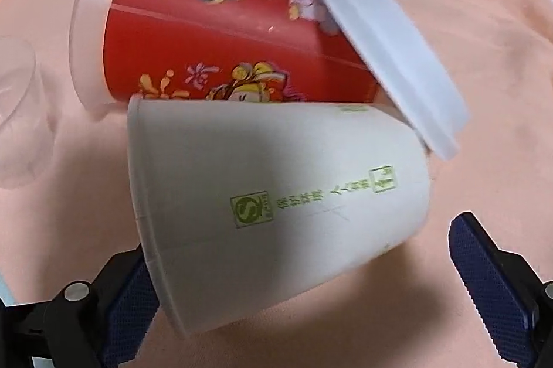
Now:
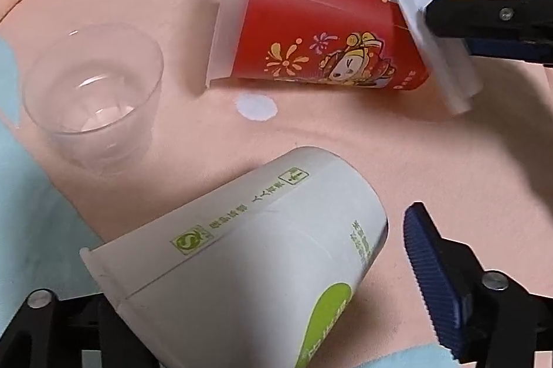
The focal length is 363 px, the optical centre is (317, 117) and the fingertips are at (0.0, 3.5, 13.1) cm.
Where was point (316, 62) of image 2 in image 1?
[199, 97]
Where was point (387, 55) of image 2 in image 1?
[295, 92]
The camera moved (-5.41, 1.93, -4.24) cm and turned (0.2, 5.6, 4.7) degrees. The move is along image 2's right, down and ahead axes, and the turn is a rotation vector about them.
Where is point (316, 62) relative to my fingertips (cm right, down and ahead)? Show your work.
Same point in image 1: (199, 97)
Lens distortion: small
With the camera's turn undone = (199, 97) rotated by (-0.2, -5.6, -4.7) degrees = (157, 109)
Shift in x = 157 - 316 = -159 px
Pixels from centre = 157 - 317 = -160 px
Depth = (focal length × move right - pixels from centre × move ahead) / shift = (363 × (-5.41) - (-160) × (-4.24)) / (-159) = (-1963.83 - 678.4) / (-159) = -2642.23 / (-159) = 16.6 cm
Right of the camera = (x - centre x) × depth / focal length = (316 - 317) × 16.6 / 363 = 0.0 cm
Down from the camera = (y - centre y) × depth / focal length = (62 - 117) × 16.6 / 363 = -2.5 cm
From the fingertips = (right, down, depth) - fingertips = (0.0, -2.5, 16.6) - (0.0, 3.5, 13.1) = (0.0, -6.0, 3.5) cm
Is that point where the fingertips would close? no
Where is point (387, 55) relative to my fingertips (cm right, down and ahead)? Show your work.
Same point in image 1: (295, 92)
Lens distortion: small
With the camera's turn undone = (295, 92) rotated by (-0.2, -5.6, -4.7) degrees = (257, 96)
Shift in x = 257 - 387 = -130 px
Pixels from centre = 257 - 317 = -60 px
Depth = (focal length × move right - pixels from centre × move ahead) / shift = (363 × (-5.41) - (-60) × (-4.24)) / (-130) = (-1963.83 - 254.4) / (-130) = -2218.23 / (-130) = 17.1 cm
Right of the camera = (x - centre x) × depth / focal length = (387 - 317) × 17.1 / 363 = 3.3 cm
Down from the camera = (y - centre y) × depth / focal length = (55 - 117) × 17.1 / 363 = -2.9 cm
From the fingertips = (right, down, depth) - fingertips = (3.3, -2.9, 17.1) - (0.0, 3.5, 13.1) = (3.3, -6.4, 4.0) cm
Is that point where the fingertips would close? no
